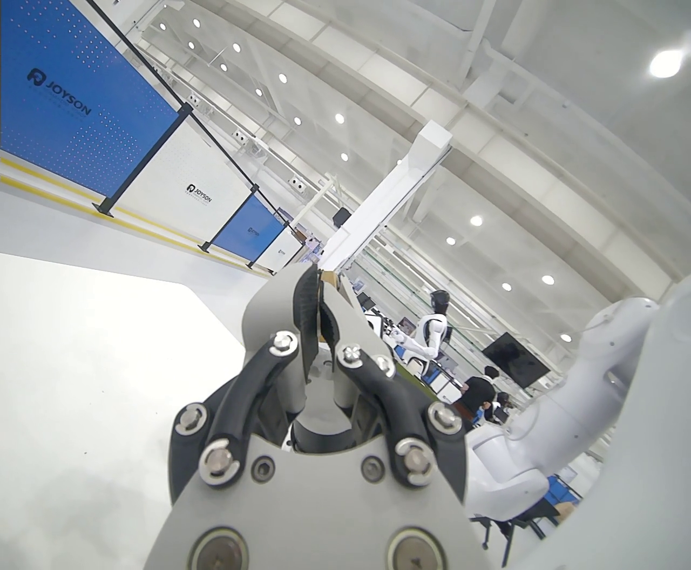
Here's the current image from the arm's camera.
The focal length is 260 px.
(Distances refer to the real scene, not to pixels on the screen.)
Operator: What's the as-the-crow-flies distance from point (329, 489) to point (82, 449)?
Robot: approximately 1.1 feet
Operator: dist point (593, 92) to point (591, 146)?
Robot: approximately 3.4 feet
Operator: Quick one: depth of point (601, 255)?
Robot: approximately 16.3 feet
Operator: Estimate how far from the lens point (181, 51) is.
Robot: approximately 22.5 feet
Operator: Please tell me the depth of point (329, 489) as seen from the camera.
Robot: approximately 0.2 feet
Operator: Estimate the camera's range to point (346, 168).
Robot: approximately 24.7 feet
